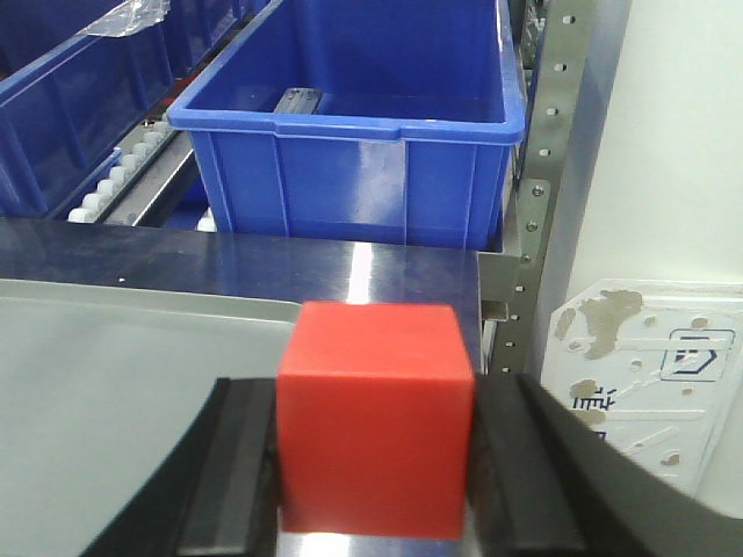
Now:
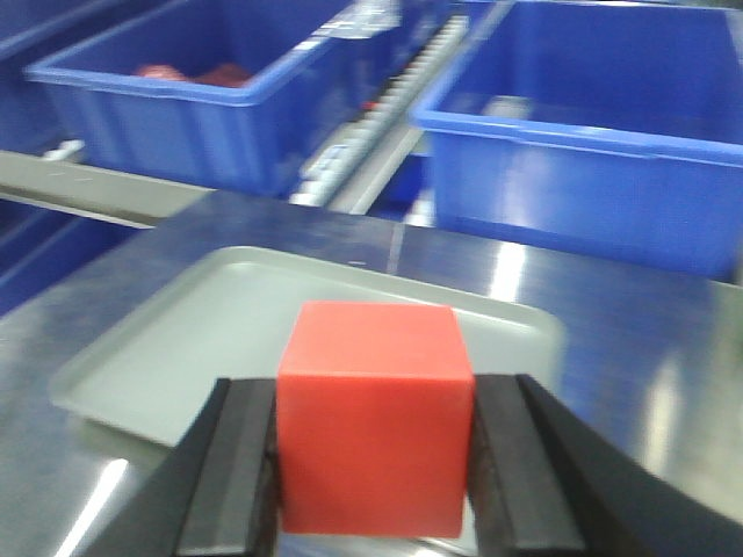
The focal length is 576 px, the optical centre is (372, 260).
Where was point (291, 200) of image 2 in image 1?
[62, 217]
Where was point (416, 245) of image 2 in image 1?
[193, 252]
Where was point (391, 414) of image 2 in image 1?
moved
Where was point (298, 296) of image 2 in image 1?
[46, 327]
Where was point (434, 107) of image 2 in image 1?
[191, 105]
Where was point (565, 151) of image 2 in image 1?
[323, 141]
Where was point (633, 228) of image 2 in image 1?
[402, 210]
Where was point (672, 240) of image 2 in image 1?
[438, 218]
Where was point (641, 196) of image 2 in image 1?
[402, 179]
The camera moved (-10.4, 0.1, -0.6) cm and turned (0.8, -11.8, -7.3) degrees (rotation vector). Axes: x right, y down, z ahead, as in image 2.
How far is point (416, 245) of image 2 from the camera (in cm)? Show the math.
Match in image 1: (193, 252)
Lens distortion: small
With the camera's turn undone = (193, 252) rotated by (-0.8, 11.8, 7.3) degrees = (318, 246)
Disparity in x = 318 - 416 = -98 px
Pixels from centre = 318 - 372 = -54 px
Depth = (focal length * move right - pixels from centre * move ahead) / disparity = (576 * (-10.4) - (-54) * (-0.6)) / (-98) = (-5990.4 - 32.4) / (-98) = -6022.8 / (-98) = 61.5 cm
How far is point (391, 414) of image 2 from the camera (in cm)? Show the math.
Match in image 1: it moved, so can't triangulate
Estimated depth ~ 10.2 cm
